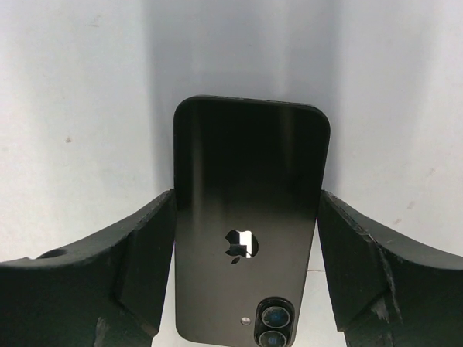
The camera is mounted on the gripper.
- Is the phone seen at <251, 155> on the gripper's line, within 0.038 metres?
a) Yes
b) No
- a)
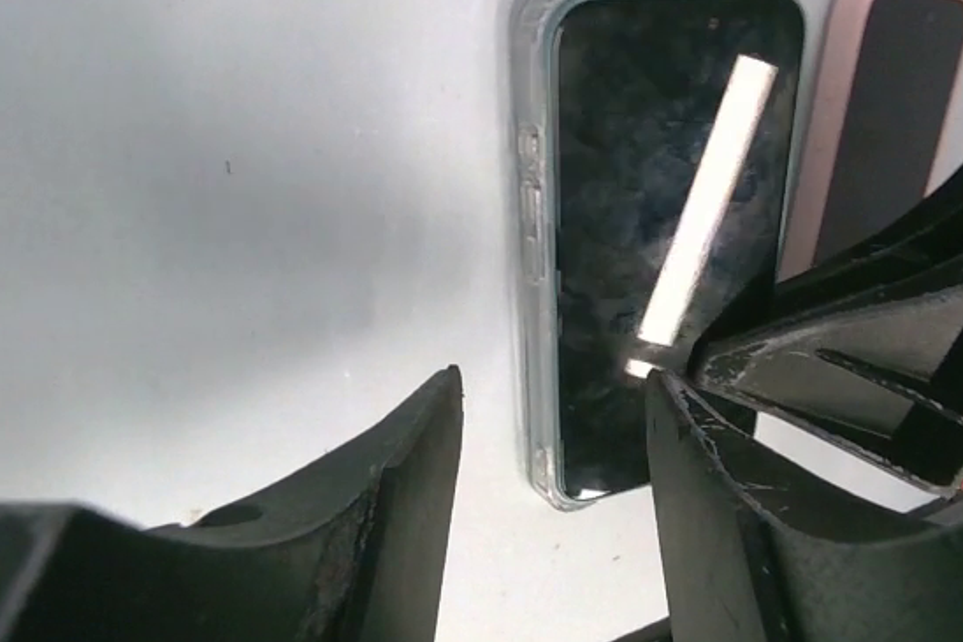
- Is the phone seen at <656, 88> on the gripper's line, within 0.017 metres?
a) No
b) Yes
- a)
